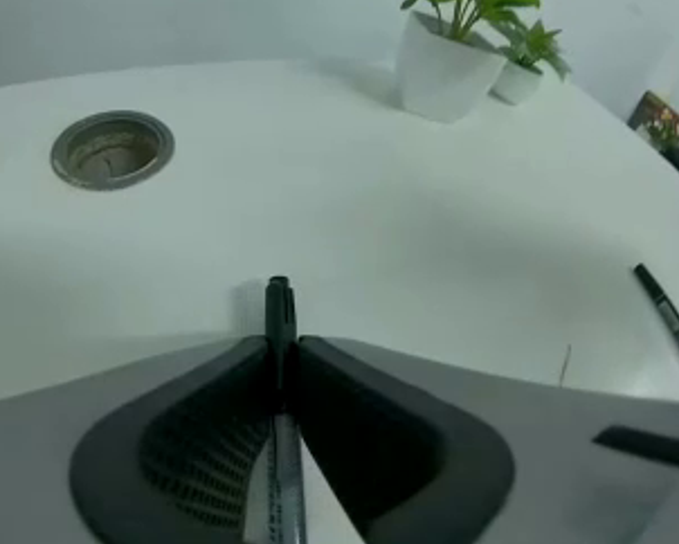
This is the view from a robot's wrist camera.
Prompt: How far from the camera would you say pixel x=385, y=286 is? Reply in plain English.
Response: 6 inches or so.

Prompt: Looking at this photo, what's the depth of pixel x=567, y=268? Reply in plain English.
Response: It's roughly 8 inches from the lens.

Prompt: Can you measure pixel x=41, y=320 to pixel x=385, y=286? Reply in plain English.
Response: They're about 6 inches apart.

